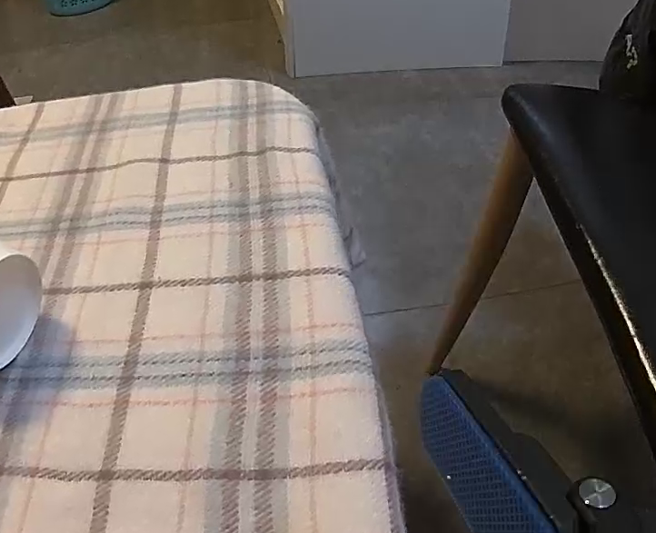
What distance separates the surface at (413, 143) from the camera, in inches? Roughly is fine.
approximately 49 in
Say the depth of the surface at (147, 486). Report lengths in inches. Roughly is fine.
approximately 7 in
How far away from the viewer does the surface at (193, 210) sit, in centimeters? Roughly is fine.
approximately 28 cm
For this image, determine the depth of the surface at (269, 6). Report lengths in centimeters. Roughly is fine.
approximately 177 cm
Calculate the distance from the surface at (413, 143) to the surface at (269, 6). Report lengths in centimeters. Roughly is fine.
approximately 89 cm
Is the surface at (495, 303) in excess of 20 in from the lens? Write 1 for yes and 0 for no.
1
